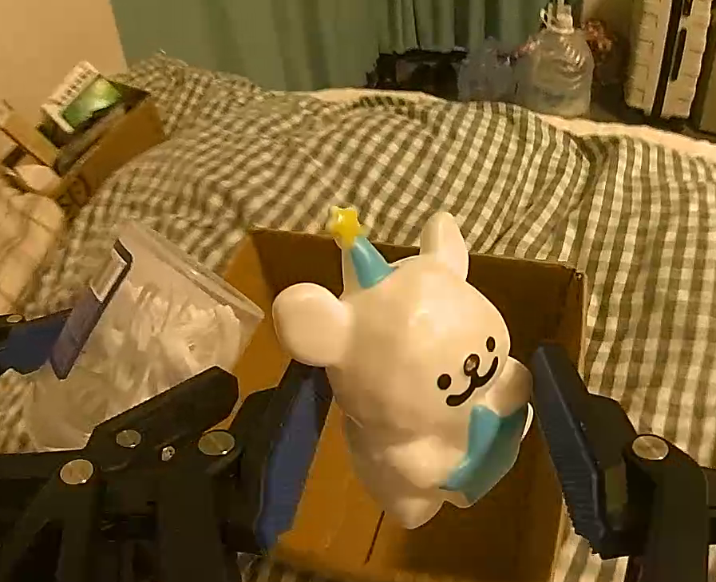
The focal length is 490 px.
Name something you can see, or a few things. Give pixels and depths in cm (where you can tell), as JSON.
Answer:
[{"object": "cardboard box", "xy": [515, 534], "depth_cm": 27.7}, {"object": "open brown box", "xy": [563, 326]}, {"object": "white bear figurine", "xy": [419, 366], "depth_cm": 10.0}]

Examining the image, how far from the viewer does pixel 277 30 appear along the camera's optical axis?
1.372 meters

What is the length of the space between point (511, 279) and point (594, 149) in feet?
0.970

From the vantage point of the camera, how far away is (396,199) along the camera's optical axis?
449 mm

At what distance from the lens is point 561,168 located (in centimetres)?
46.7

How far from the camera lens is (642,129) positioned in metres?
0.581

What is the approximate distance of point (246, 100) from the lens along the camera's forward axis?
0.660 m

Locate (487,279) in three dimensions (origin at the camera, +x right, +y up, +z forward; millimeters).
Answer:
(79, 7, 294)

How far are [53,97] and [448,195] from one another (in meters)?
0.524

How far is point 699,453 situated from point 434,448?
0.265 meters

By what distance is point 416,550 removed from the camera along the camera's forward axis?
11.18 inches

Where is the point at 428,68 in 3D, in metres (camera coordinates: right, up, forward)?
(0.309, 1.029, 2.101)

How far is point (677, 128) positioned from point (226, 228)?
6.334 feet

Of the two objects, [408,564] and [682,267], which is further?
[682,267]

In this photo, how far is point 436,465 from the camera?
10.5 cm

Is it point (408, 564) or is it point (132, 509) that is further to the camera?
point (408, 564)

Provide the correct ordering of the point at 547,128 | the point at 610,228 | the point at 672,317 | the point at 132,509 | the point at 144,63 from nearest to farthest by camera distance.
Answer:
the point at 132,509 → the point at 672,317 → the point at 610,228 → the point at 547,128 → the point at 144,63

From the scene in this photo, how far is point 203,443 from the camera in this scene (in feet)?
0.269
